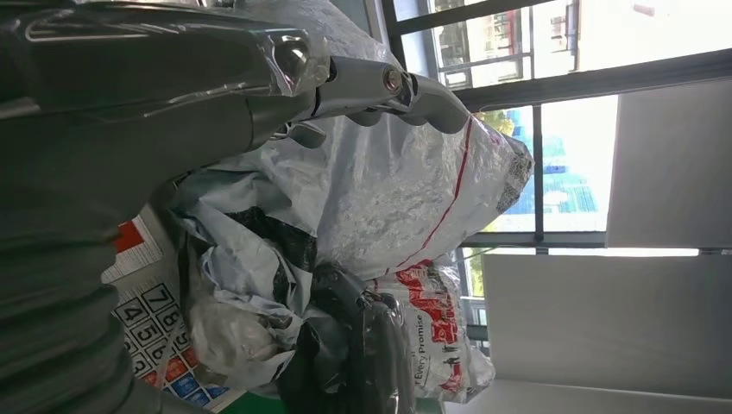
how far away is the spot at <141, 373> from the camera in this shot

approx. 0.179 metres

